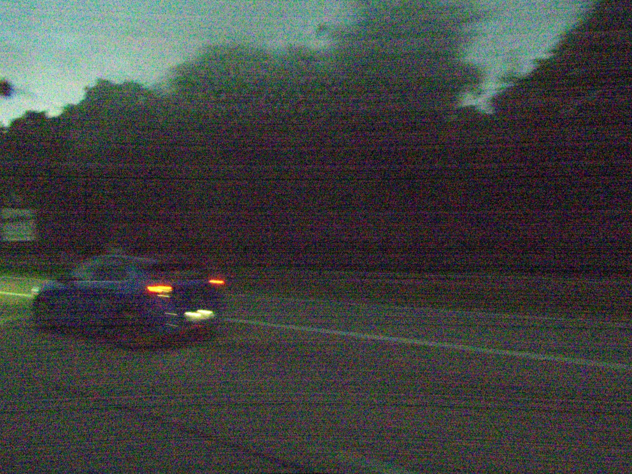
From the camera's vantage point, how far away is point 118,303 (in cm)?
584

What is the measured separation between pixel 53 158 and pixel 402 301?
37.3m

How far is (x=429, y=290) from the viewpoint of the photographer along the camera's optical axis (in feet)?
36.6

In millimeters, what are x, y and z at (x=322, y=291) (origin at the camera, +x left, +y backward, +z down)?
(-174, -12106, 1633)

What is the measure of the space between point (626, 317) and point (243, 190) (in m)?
17.5

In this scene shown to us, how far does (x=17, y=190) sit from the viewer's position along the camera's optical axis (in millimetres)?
39237

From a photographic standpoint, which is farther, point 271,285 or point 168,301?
point 271,285

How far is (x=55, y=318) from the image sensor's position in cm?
813

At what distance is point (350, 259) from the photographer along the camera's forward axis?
20.9 m

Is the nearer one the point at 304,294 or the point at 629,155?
the point at 304,294

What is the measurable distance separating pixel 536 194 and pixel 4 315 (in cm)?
3002

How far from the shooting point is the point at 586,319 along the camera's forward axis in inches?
340

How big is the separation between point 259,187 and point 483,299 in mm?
15489

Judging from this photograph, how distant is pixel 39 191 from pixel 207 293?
39722 millimetres

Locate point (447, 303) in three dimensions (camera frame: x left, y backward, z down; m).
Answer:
(-3.43, -10.32, 1.68)

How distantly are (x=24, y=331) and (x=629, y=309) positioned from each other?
40.7 feet

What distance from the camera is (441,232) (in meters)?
25.8

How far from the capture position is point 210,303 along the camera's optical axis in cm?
522

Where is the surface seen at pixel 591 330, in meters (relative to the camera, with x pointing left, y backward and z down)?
(-5.15, -7.52, 1.69)

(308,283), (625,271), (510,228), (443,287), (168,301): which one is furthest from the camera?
(510,228)

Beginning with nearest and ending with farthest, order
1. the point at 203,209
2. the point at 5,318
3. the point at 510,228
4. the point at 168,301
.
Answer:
the point at 168,301
the point at 5,318
the point at 203,209
the point at 510,228

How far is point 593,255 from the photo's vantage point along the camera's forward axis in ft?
79.3

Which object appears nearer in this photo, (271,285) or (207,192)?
(271,285)
